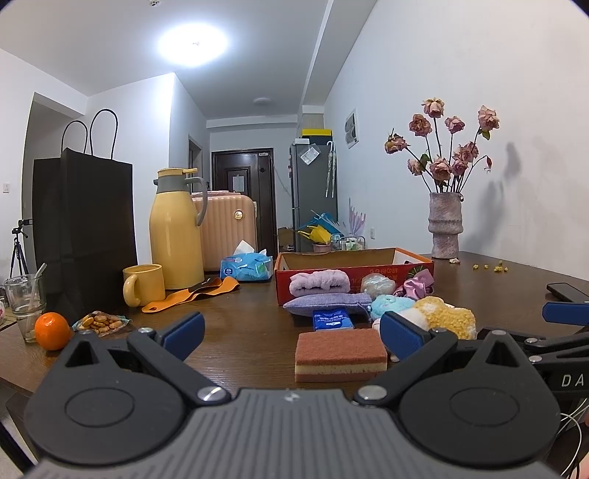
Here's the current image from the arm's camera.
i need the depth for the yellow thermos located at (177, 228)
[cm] It's 63.4 centimetres away.
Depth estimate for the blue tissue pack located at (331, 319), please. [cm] Depth: 38.3 centimetres.
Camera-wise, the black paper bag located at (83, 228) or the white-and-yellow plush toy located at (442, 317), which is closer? The white-and-yellow plush toy is closest.
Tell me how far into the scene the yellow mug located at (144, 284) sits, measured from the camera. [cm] Close to 51.1 centimetres.
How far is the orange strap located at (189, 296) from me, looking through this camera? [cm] Approximately 57.1 centimetres.
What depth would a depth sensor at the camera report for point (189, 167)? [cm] Depth: 365.2 centimetres.
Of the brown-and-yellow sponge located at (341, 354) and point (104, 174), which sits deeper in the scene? The more distant is point (104, 174).
